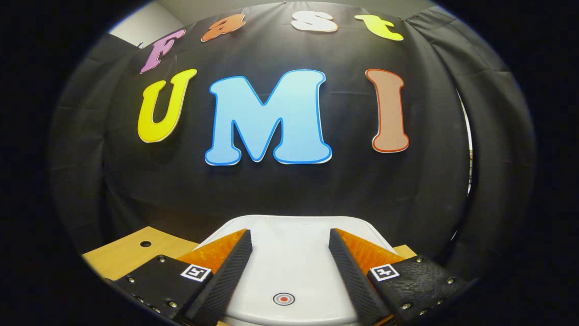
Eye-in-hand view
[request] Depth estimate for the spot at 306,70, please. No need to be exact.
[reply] About 39 cm.
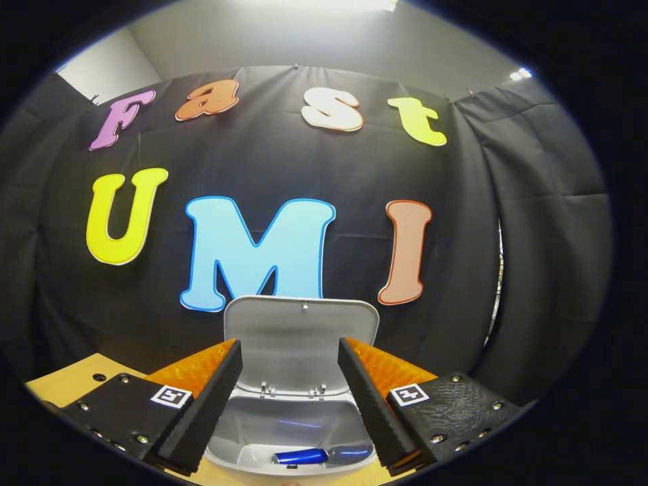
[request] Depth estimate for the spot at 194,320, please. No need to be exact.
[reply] About 41 cm.
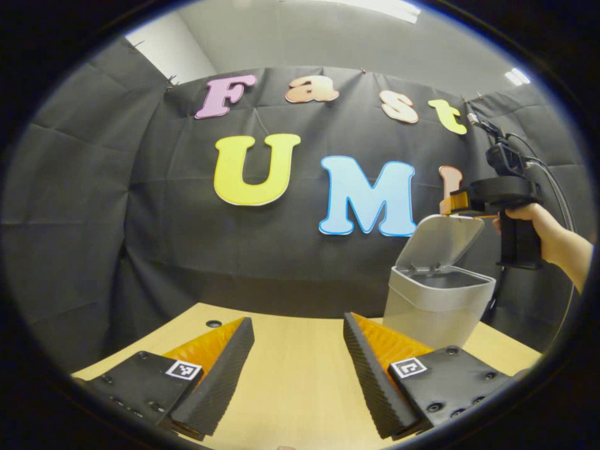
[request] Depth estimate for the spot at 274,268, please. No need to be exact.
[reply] About 73 cm.
